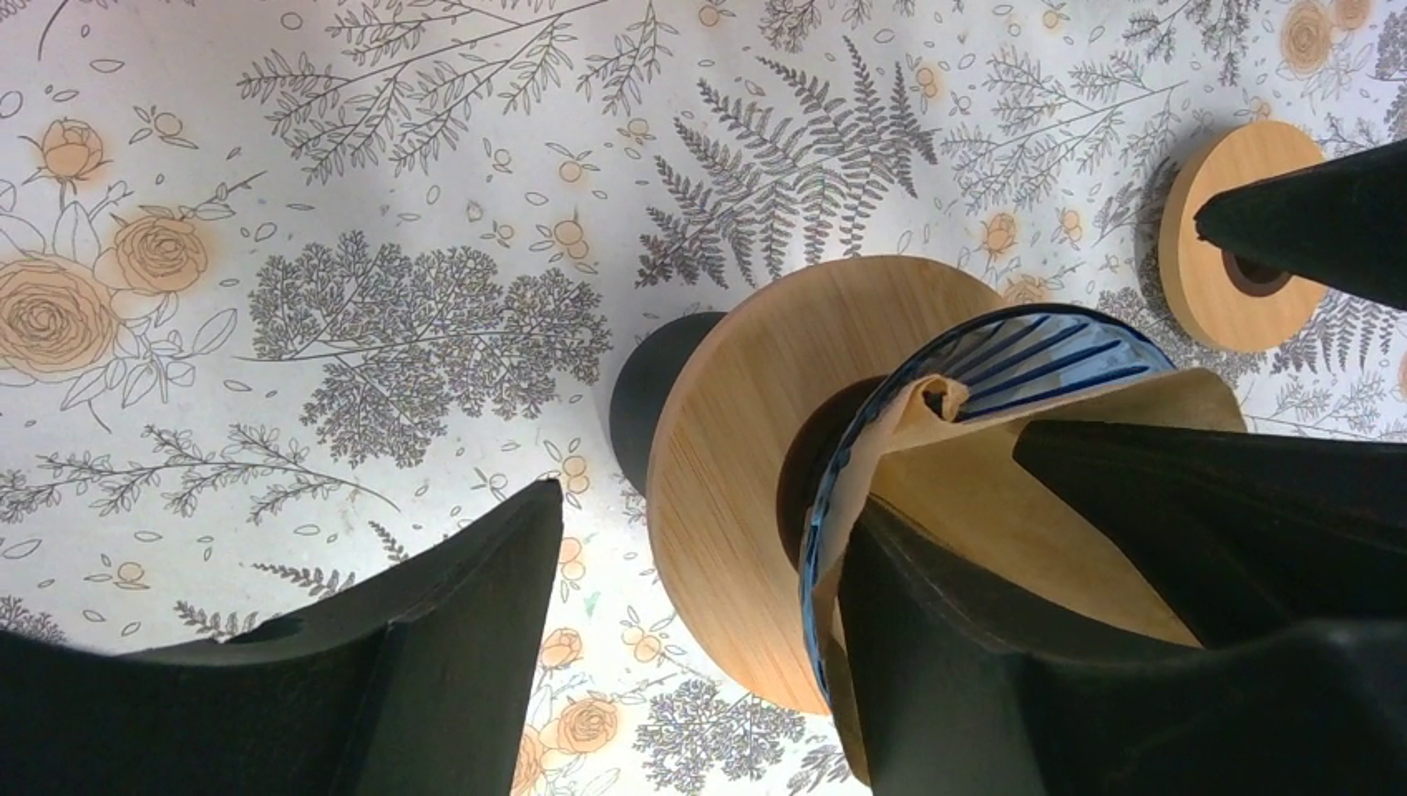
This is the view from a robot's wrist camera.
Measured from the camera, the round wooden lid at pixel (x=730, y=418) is 17 cm away.
